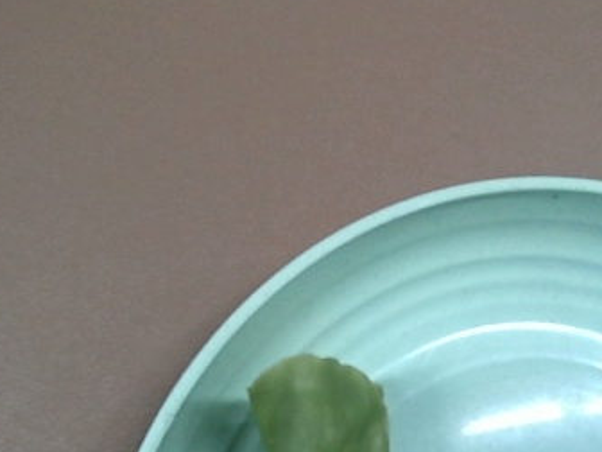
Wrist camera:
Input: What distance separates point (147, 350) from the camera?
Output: From where the picture was taken, point (147, 350) is about 6.7 inches away.
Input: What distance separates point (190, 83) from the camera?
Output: From where the picture was taken, point (190, 83) is about 7.6 inches away.
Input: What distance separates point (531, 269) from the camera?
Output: From where the picture was taken, point (531, 269) is about 6.6 inches away.
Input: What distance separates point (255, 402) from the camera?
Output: From where the picture was taken, point (255, 402) is about 4.9 inches away.
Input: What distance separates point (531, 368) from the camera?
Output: From where the picture was taken, point (531, 368) is about 6.6 inches away.
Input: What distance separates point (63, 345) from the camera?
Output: From where the picture was taken, point (63, 345) is about 6.7 inches away.
